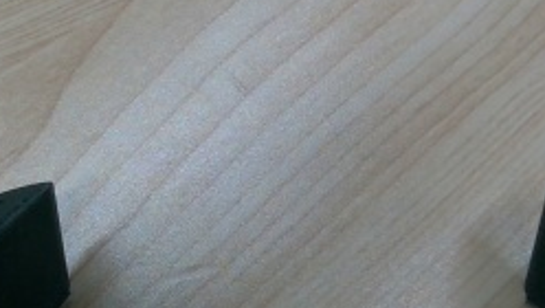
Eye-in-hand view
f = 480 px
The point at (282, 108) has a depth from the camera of eleven centimetres.
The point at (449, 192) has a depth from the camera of eleven centimetres.
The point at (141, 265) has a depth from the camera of ten centimetres.
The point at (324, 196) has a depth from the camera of ten centimetres.
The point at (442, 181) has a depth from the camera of eleven centimetres.
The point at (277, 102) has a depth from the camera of twelve centimetres.
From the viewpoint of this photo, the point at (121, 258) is ten centimetres away.
